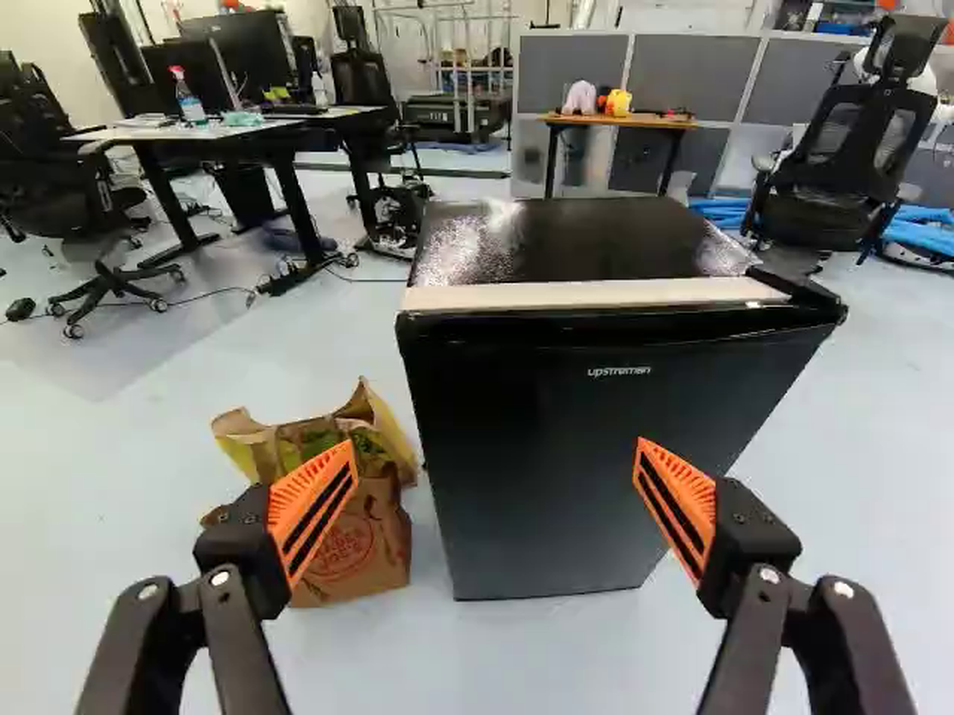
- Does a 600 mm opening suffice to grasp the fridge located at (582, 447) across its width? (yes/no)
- Yes
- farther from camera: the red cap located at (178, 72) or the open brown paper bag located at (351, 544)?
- The red cap
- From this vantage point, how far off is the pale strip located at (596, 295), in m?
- About 0.378 m
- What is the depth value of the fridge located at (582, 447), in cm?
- About 46.9 cm
